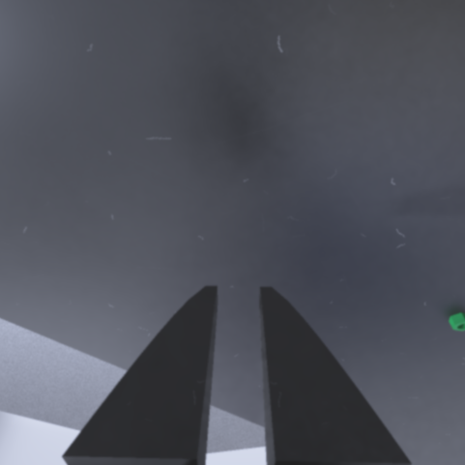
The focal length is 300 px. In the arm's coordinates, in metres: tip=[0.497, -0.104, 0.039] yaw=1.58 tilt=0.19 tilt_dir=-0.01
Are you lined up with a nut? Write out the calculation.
Nut: at (461, 321)
Where the gripper would land: (239, 215)
Error right in the picture ≈ 0.158 m
Error up in the picture ≈ -0.095 m
Picture right, in the arm's axes = (cos(yaw), sin(yaw)) = (cos(1.58), sin(1.58)) = (-0.009, 1.000)
Picture up, in the arm's axes = (-sin(yaw), cos(yaw)) = (-1.000, -0.009)
Move = error right × picture right + error up × picture up = 0.158 × (-0.009, 1.000) + (-0.095) × (-1.000, -0.009) = (0.094, 0.159) m
New position = tip + move = (0.497, -0.104) + (0.094, 0.159) = (0.591, 0.055) m
Distance to move = √(0.094² + 0.159²) = 0.185 m
Lined up (within 0.02 m)? 0.185 ≥ 0.02, so no
